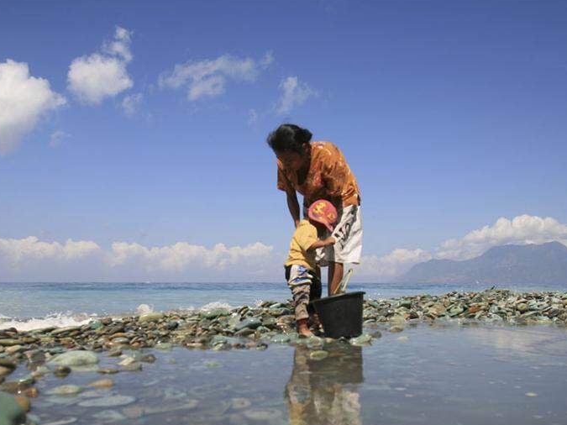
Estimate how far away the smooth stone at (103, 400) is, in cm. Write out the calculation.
Edge pixels: (78, 404), (135, 398)
Physical size: about 36.5 cm
Size in pixels = sqrt((135 - 78)^2 + (404 - 398)^2) = 57 px
Focal length: about 450 px
Distance from the camera = focal length * physical size / size in pixels = 450 * 36.5 / 57 = 288.2 cm
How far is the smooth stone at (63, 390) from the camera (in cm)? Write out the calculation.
Edge pixels: (48, 392), (82, 389)
Physical size: about 23.4 cm
Size in pixels = sqrt((82 - 48)^2 + (392 - 389)^2) = 34 px
Distance from the camera = focal length * physical size / size in pixels = 450 * 23.4 / 34 = 309.7 cm
